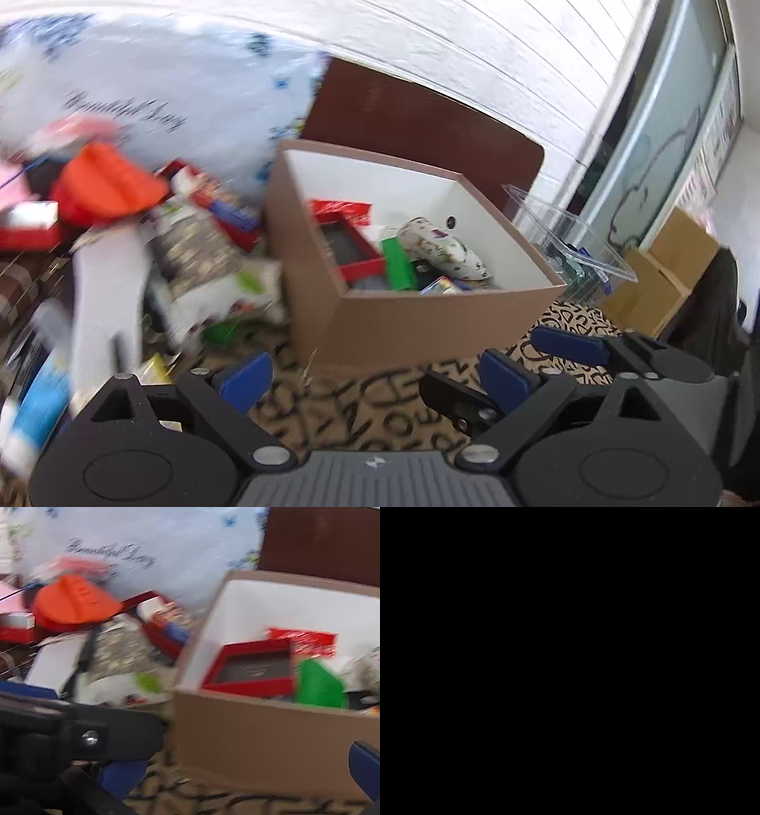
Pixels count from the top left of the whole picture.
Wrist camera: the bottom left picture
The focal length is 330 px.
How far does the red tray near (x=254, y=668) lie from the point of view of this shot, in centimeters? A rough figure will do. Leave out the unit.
40
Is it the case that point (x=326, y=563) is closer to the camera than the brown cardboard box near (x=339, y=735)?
No.
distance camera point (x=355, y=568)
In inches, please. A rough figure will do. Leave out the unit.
17
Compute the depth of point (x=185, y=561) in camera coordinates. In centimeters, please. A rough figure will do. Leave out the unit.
49
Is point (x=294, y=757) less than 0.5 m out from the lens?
Yes.
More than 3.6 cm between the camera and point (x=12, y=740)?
Yes.
